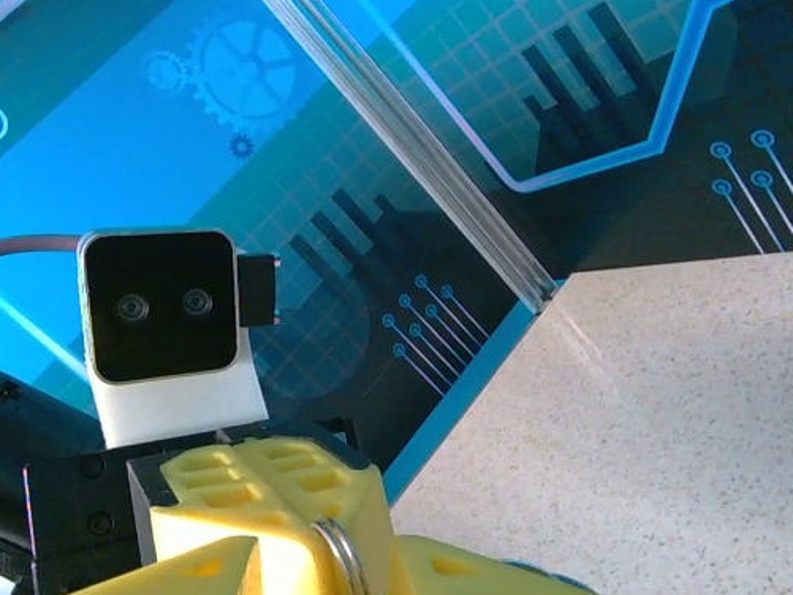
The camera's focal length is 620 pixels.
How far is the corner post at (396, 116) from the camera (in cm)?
80.3
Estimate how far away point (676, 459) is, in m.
0.51
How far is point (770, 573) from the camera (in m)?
0.39
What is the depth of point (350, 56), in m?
0.79
